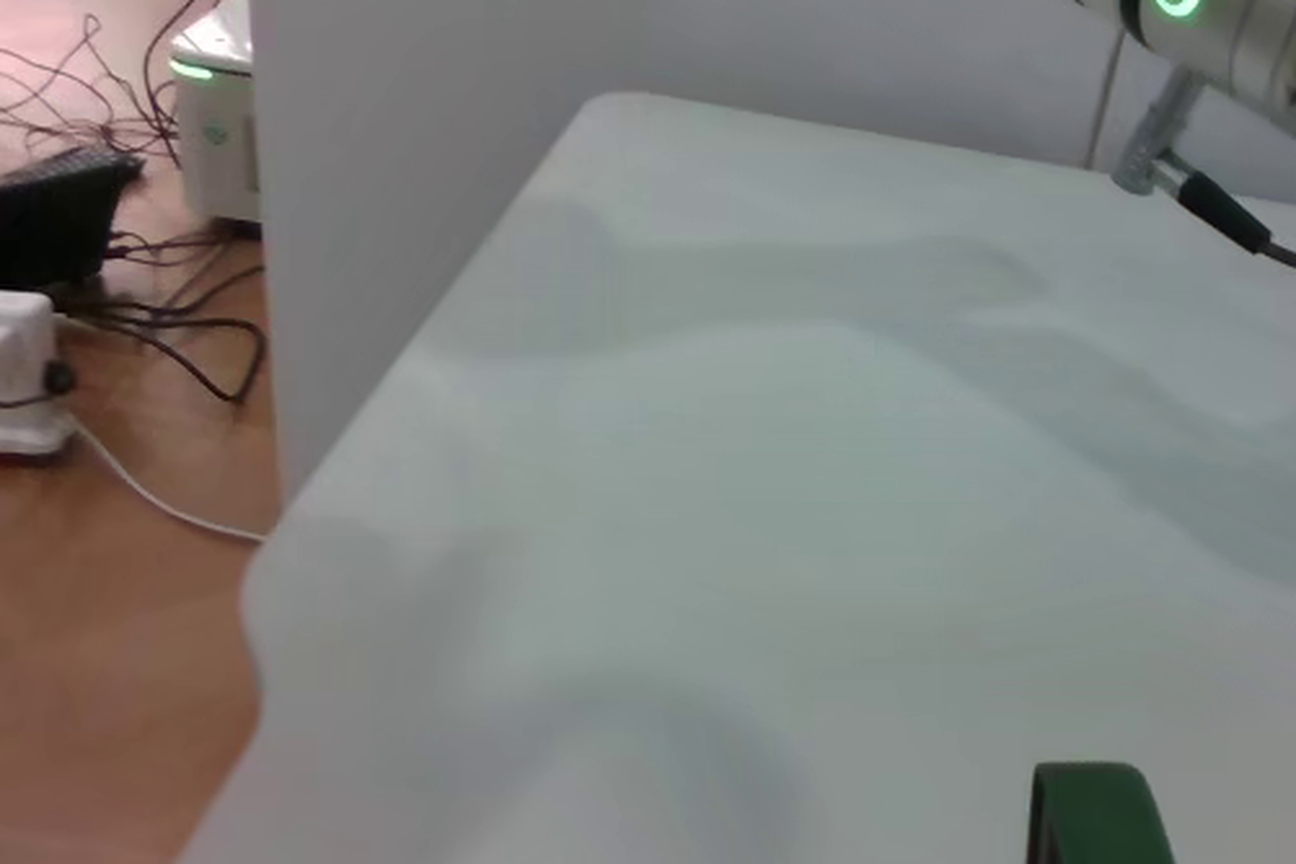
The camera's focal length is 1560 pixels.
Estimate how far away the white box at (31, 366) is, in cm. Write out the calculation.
Physical size ≈ 15.2 cm
Endpoints: (31, 293), (31, 456)
Size in pixels = 456 − 293 = 163 px
Distance = focal length × physical size / size in pixels = 1560 × 15.2 / 163 = 145.5 cm
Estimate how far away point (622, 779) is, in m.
0.34
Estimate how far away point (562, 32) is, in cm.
68.5
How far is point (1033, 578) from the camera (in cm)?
42.7
